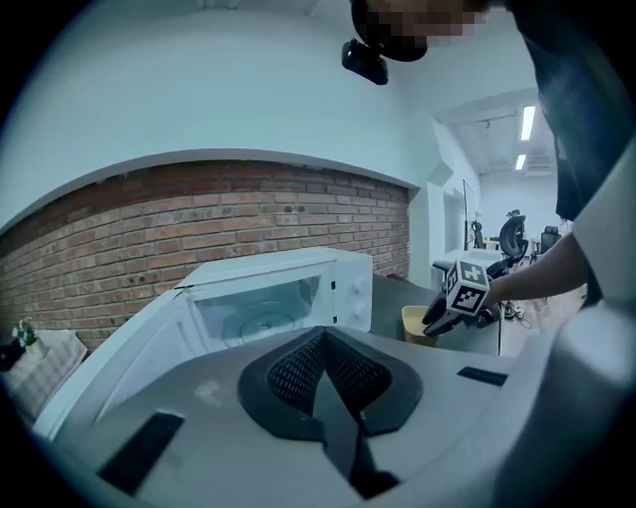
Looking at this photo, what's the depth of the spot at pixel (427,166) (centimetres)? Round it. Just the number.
97
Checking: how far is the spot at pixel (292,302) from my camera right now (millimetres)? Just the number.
537
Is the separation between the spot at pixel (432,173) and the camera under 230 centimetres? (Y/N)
Y.
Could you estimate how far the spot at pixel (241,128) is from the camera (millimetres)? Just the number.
443
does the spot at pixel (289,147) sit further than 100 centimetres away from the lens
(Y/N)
N.
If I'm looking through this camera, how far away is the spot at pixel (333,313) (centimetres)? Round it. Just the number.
38
